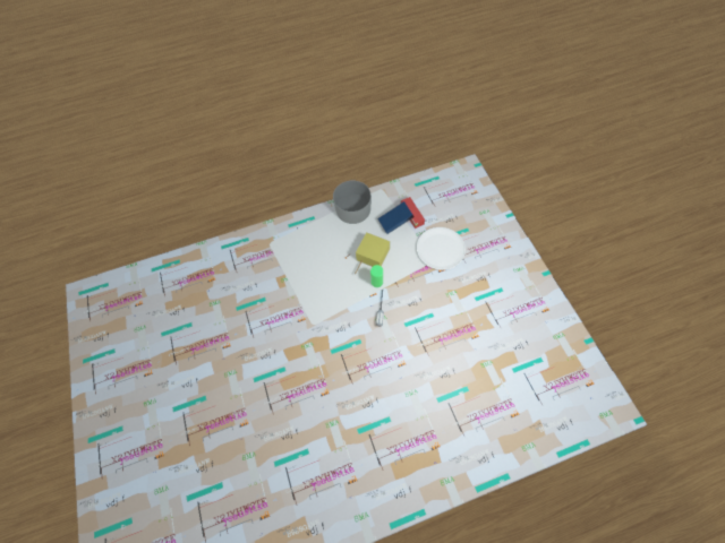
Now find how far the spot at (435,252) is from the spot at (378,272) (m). 0.203m
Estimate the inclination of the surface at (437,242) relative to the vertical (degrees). 90 deg
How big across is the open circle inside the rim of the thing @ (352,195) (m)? 0.111m
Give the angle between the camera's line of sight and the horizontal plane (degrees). 64 deg
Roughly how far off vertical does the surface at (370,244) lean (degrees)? 90 deg
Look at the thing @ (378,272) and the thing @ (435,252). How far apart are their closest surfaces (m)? 0.123m
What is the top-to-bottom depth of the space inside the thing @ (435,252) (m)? 0.012m
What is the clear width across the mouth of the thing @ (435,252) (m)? 0.136m
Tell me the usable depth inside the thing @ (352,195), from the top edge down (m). 0.064m
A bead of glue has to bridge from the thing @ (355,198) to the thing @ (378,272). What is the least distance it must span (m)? 0.186m
